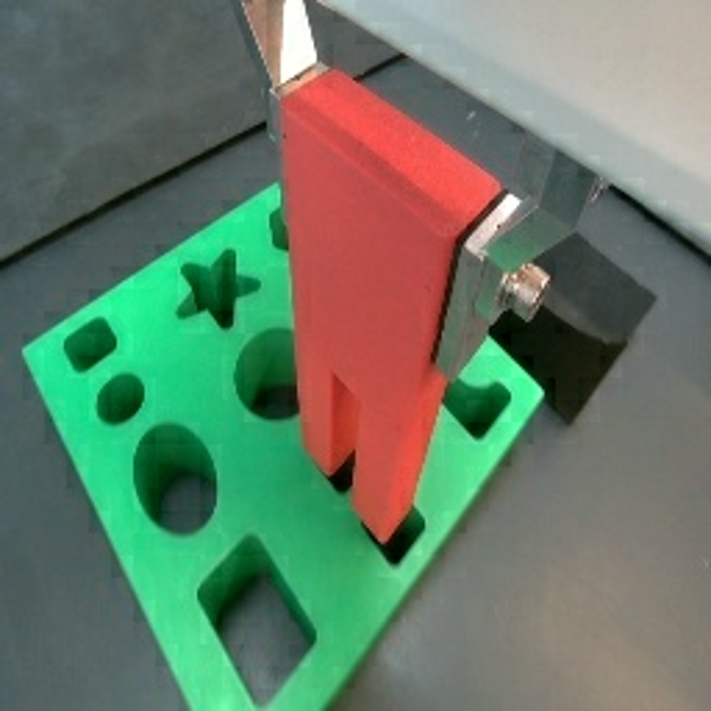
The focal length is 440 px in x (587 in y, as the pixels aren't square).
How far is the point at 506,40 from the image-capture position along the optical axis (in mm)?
68

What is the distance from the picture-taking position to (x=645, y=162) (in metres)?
0.06

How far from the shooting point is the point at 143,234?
1.253 ft

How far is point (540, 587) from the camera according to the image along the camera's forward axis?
26.6 centimetres

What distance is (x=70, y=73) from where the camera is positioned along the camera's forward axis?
0.36 meters

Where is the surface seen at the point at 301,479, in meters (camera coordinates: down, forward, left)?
(0.049, 0.236, 0.025)

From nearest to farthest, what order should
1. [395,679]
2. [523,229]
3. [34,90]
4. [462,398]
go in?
[523,229] < [395,679] < [462,398] < [34,90]

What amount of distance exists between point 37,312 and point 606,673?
432 millimetres

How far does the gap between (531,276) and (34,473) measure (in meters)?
0.31

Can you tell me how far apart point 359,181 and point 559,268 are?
31.8 cm

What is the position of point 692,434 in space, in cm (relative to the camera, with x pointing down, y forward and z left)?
(4.3, 32.5, -26.1)

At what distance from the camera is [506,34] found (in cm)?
6.8

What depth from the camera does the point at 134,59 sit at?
1.279ft

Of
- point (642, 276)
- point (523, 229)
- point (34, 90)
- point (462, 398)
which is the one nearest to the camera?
point (523, 229)

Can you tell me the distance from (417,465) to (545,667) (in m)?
0.14

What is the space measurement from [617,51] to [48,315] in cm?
38.7

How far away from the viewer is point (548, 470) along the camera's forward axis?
0.997 feet

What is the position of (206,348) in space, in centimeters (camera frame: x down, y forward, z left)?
(-0.5, 27.1, 8.7)

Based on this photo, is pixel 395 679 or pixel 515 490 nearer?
pixel 395 679

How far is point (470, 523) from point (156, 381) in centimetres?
20.7

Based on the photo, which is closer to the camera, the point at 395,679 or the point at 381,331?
the point at 381,331

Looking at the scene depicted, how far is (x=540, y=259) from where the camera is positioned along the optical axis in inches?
15.09
